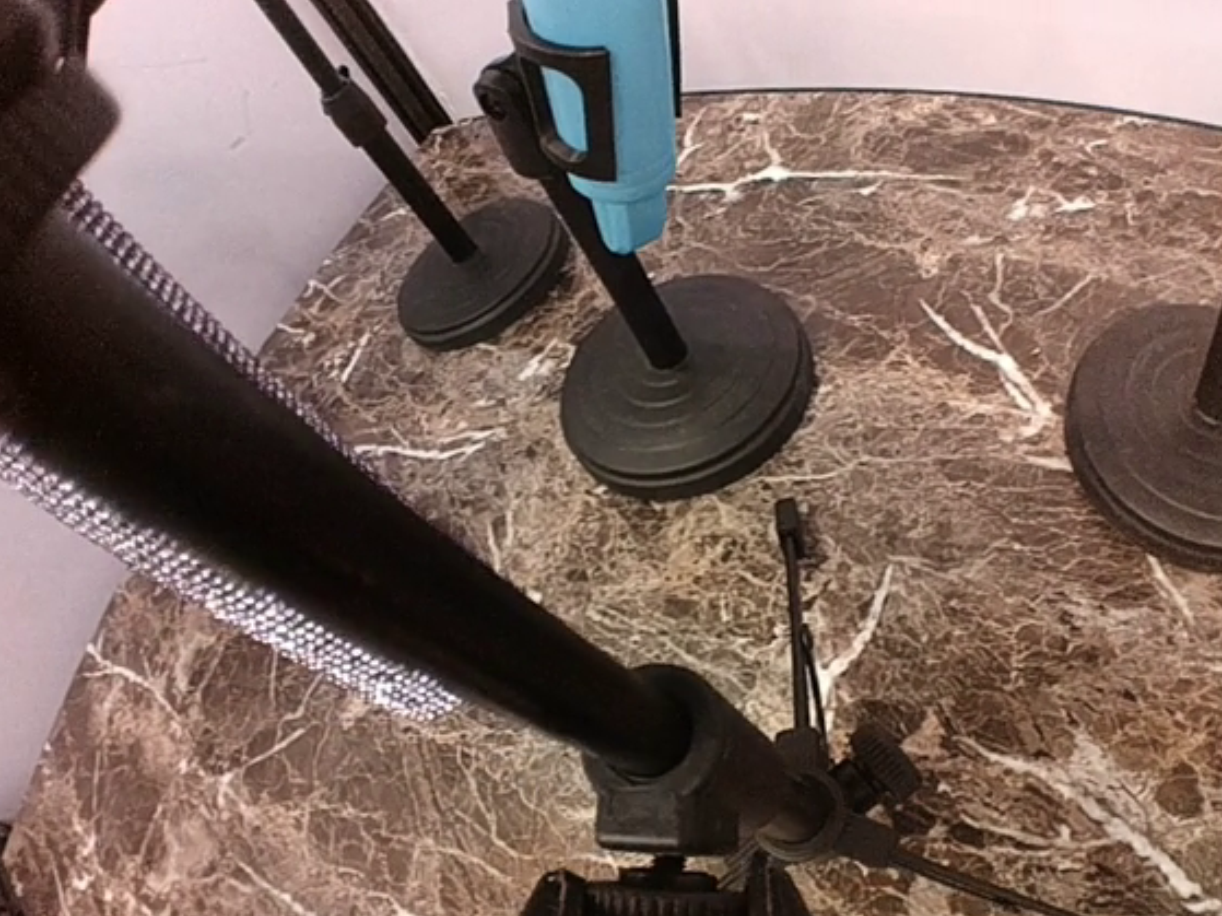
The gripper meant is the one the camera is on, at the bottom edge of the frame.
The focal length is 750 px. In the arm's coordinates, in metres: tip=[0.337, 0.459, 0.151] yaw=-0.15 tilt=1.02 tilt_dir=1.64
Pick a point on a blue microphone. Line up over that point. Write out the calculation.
Blue microphone: at (628, 27)
Going straight down, the gripper lands at: (662, 902)
Error right in the picture ≈ 0.008 m, ignoring height (the point only appears left of the landing spot because of the viewpoint)
Error up in the picture ≈ 0.164 m
Picture right, in the arm's axes = (cos(yaw), sin(yaw)) = (cos(-0.15), sin(-0.15)) = (0.989, -0.149)
Picture up, in the arm's axes = (-sin(yaw), cos(yaw)) = (0.149, 0.989)
Move = error right × picture right + error up × picture up = 0.008 × (0.989, -0.149) + 0.164 × (0.149, 0.989) = (0.032, 0.161) m
Goal = tip + move = (0.337, 0.459) + (0.032, 0.161) = (0.369, 0.620) m
Length of the move = √(0.032² + 0.161²) = 0.164 m
Already lined up (within 0.02 m)? 0.164 ≥ 0.02, so no
